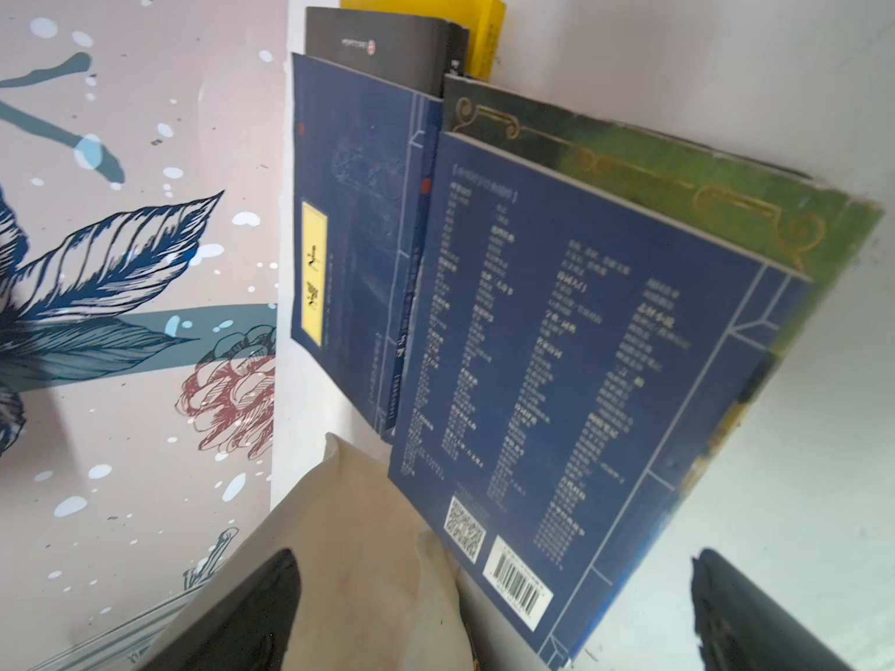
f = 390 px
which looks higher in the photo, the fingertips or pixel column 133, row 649 the fingertips
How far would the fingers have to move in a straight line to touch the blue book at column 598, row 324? 2.8 inches
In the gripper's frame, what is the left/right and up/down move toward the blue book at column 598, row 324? 1.3 inches right / 1.5 inches up
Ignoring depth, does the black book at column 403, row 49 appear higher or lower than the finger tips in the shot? higher
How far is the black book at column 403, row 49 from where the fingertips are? 8.2 inches
